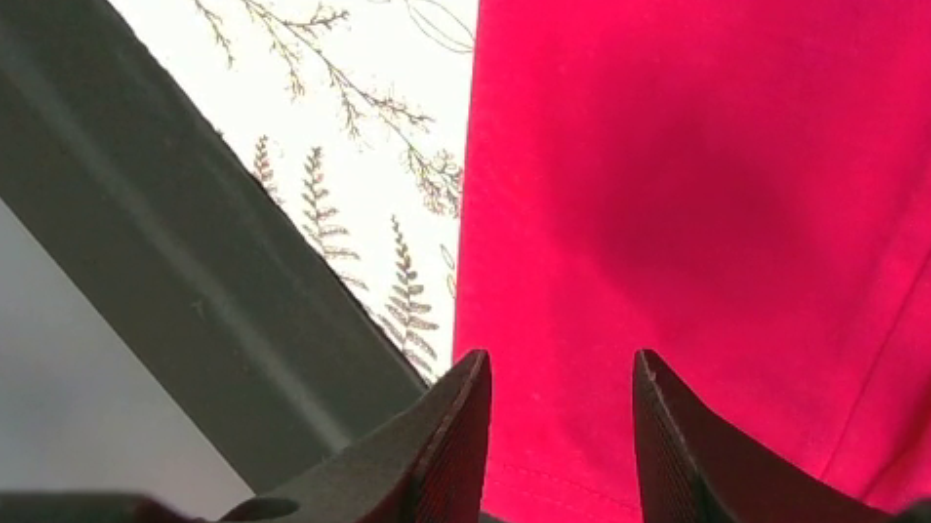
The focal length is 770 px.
**Check the distance from my fingertips to the pink fabric seen at <832, 108>.
A: 3 centimeters
B: 7 centimeters**
B: 7 centimeters

